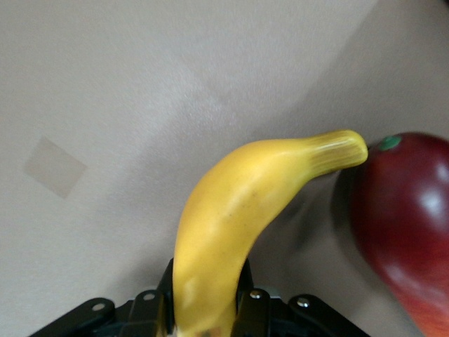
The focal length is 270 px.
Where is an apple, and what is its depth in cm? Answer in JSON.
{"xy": [400, 193], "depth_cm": 10.9}
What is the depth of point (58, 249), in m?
0.156
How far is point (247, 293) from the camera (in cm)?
11.8
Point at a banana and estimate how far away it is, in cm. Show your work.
Location: (239, 196)
Edges: (174, 310), (307, 137)
Size in the image = √((307 − 174)² + (310 − 137)²) = 218 px
Real size ≈ 10.0 cm
Depth = focal length × real size ÷ size in the image = 270 × 10.0 ÷ 218 = 12.4 cm
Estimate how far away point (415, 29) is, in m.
0.147
